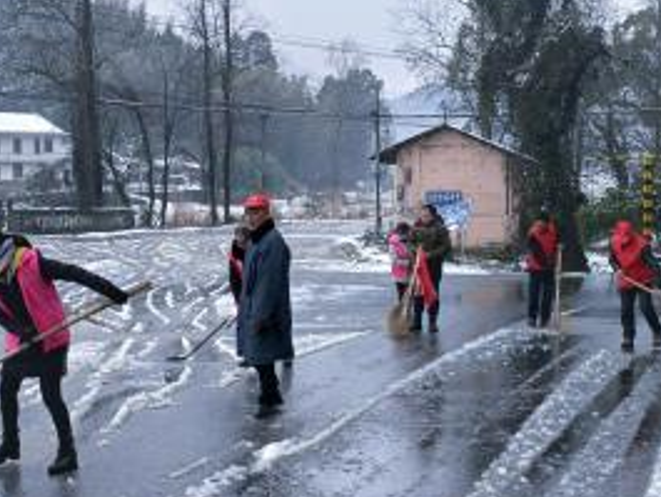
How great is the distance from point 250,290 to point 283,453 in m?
1.72

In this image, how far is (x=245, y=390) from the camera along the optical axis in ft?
32.8

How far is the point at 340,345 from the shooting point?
13.2 meters

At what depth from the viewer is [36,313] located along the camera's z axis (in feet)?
23.3

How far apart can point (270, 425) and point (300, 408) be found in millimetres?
757

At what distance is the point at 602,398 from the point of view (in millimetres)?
9690

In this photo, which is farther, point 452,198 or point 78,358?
point 452,198

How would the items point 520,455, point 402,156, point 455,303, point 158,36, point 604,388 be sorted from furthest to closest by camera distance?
point 158,36 > point 402,156 > point 455,303 > point 604,388 > point 520,455

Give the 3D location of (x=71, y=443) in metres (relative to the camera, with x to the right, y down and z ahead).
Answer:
(-1.64, 1.23, 7.12)

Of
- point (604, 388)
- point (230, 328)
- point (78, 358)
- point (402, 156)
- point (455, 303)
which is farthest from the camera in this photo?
point (402, 156)

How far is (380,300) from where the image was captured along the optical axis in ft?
62.5

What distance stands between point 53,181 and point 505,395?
61.1 m

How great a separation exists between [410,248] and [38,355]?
8.28 meters

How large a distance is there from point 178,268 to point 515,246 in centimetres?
923

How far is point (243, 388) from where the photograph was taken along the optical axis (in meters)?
10.1

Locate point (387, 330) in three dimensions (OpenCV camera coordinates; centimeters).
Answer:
(71, 103, 1446)

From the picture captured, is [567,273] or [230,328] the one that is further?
[567,273]

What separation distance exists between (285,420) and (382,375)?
7.84ft

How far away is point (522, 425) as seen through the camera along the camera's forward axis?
27.9 ft

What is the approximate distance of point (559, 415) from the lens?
8.90 metres

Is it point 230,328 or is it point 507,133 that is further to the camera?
point 507,133

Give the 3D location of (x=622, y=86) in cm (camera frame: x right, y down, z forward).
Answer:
(1278, -715, 5153)

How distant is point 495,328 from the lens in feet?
48.5
